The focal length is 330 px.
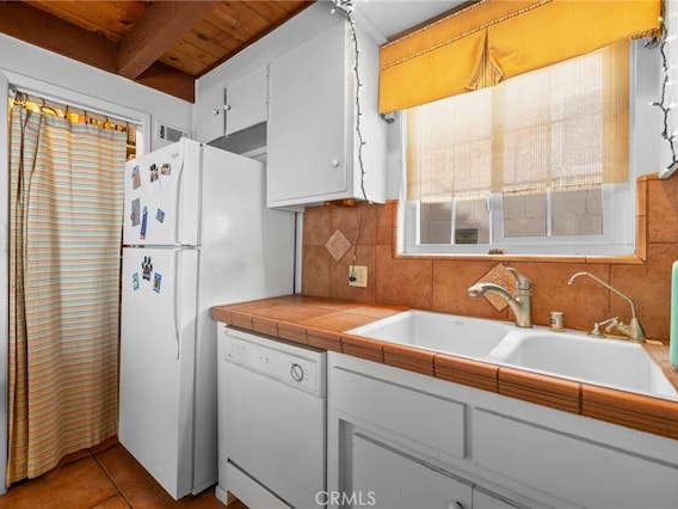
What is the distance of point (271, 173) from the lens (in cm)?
179

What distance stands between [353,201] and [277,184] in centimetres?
42

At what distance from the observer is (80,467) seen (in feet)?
5.81

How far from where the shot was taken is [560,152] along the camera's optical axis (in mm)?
1346

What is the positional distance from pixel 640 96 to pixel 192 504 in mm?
2458

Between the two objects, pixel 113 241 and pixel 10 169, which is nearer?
pixel 10 169

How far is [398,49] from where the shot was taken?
1.63 m

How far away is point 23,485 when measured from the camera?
1614 millimetres

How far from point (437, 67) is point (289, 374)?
1.46m

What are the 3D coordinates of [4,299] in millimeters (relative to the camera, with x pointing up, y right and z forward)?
(-221, -1656, 1574)

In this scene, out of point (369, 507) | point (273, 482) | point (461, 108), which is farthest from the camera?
point (461, 108)

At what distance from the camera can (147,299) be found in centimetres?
163

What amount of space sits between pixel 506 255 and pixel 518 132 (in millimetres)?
522

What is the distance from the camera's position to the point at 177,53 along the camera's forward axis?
2027 mm

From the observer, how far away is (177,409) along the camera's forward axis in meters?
1.46

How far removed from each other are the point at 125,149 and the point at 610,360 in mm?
2621

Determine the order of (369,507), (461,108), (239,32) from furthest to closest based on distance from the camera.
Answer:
1. (239,32)
2. (461,108)
3. (369,507)

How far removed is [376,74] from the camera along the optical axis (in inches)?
66.2

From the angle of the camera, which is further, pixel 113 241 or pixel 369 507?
pixel 113 241

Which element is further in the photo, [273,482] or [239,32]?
[239,32]

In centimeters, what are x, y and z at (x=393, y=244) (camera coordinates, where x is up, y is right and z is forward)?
(5, 27, 171)

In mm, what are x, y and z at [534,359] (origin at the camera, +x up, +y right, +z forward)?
(-372, 693, 1209)

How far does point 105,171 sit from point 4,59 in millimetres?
646
